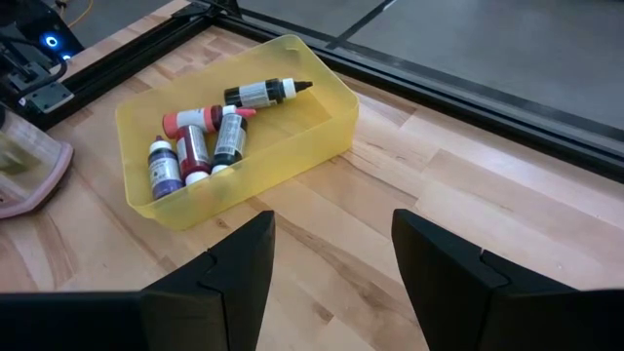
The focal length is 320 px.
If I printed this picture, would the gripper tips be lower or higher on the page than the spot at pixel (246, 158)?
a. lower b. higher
a. lower
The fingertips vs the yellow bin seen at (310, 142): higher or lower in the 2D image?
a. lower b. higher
a. lower
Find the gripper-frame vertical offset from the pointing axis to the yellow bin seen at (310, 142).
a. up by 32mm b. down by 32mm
b. down by 32mm
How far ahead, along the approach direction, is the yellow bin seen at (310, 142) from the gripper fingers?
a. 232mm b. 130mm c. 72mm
a. 232mm
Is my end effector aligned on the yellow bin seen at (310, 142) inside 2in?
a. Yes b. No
a. Yes
